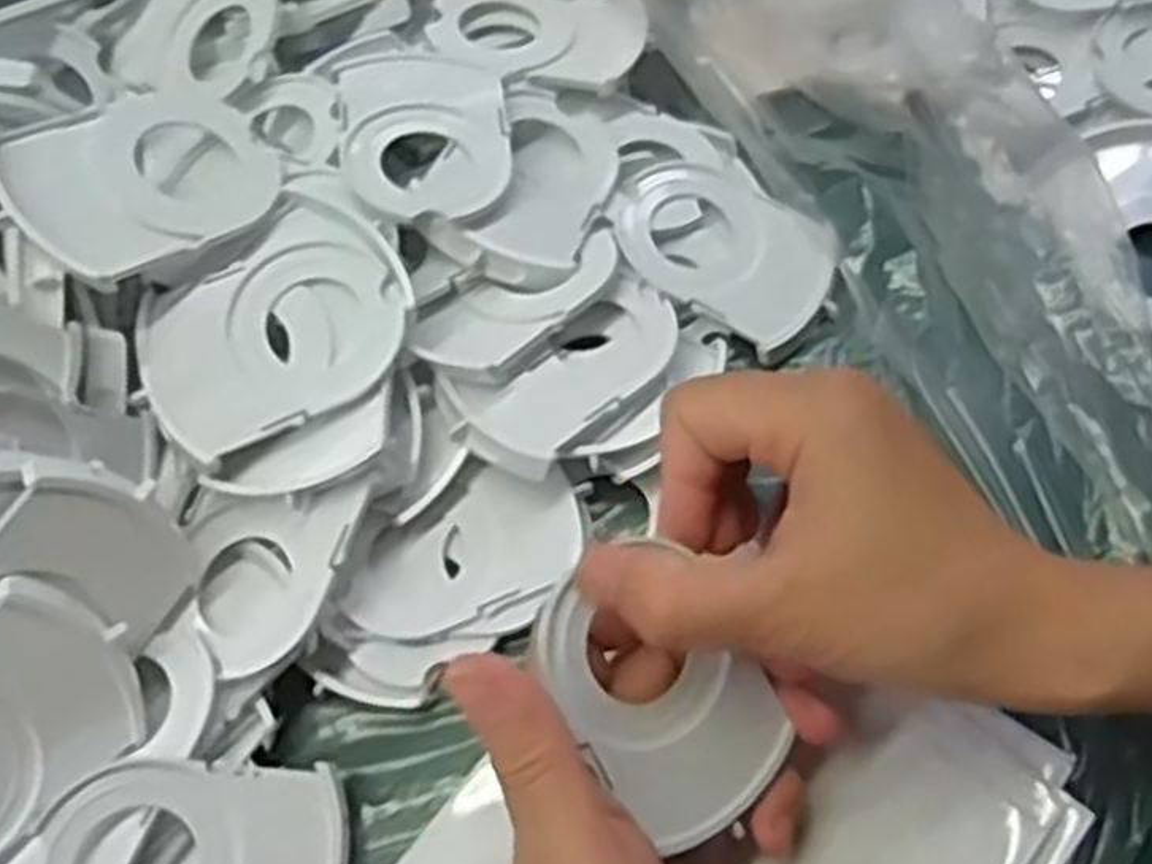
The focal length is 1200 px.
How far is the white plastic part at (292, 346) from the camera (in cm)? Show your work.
Edges: (158, 422), (394, 247)
Real size ≈ 8.9 cm
Size in the image = sqrt((394 - 158)^2 + (422 - 247)^2) = 294 px
Distance from the camera = focal length * real size / size in the image = 1200 * 8.9 / 294 = 36.3 cm
